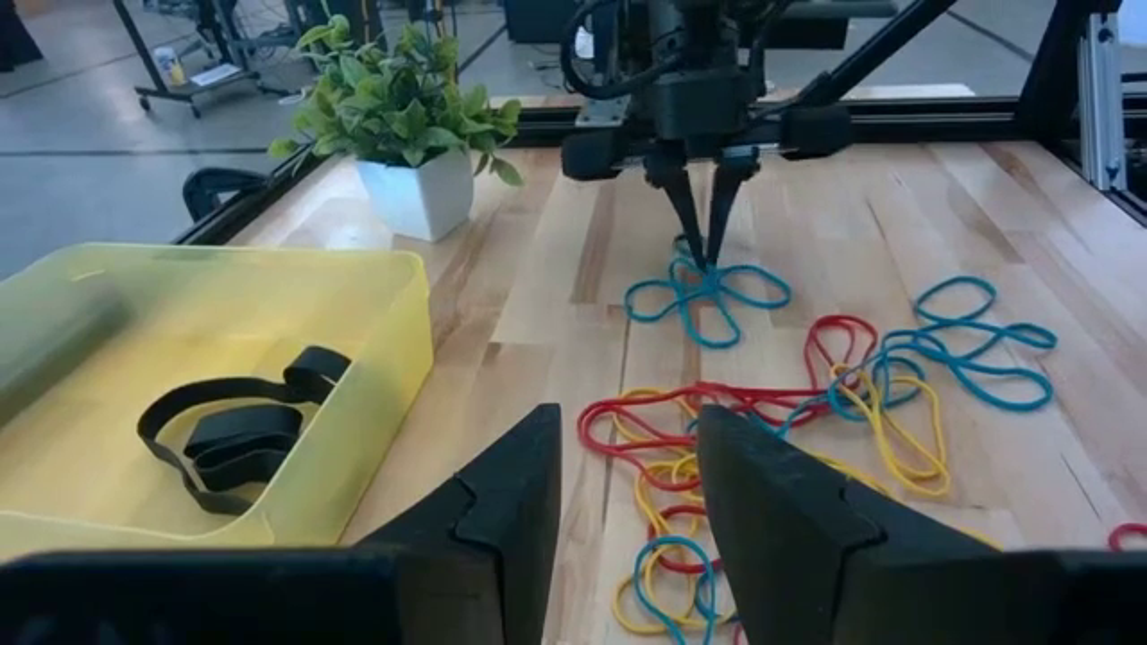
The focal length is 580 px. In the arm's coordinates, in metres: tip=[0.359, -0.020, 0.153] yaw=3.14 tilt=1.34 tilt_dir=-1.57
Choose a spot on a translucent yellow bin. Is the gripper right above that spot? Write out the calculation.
Translucent yellow bin: at (133, 321)
Spot straight below the gripper: below the picture
Error right in the picture ~ -0.319 m
Error up in the picture ~ 0.251 m
Picture right, in the arm's axes = (cos(yaw), sin(yaw)) = (cos(3.14), sin(3.14)) = (-1.000, 0.002)
Picture up, in the arm's axes = (-sin(yaw), cos(yaw)) = (-0.002, -1.000)
Move = error right * picture right + error up * picture up = -0.319 * (-1.000, 0.002) + 0.251 * (-0.002, -1.000) = (0.318, -0.252) m
Goal = tip + move = (0.359, -0.020) + (0.318, -0.252) = (0.677, -0.272) m
Length of the move = sqrt(0.318**2 + (-0.252)**2) = 0.406 m
Lined up (within 0.02 m)? 0.406 >= 0.02, so no
